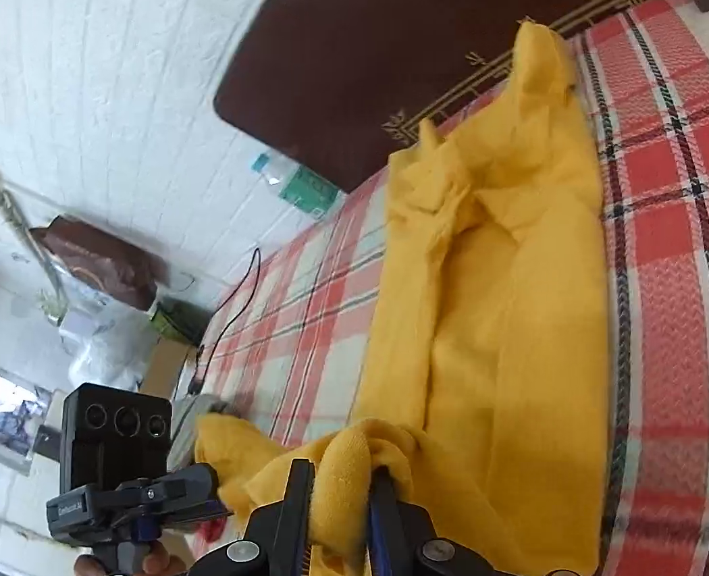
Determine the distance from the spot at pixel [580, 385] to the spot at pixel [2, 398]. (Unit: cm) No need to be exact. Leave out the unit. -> 290
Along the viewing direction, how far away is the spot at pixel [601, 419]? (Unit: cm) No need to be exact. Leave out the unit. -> 15
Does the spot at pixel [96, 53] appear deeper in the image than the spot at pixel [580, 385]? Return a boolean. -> true
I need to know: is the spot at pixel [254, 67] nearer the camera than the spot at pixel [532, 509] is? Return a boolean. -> false
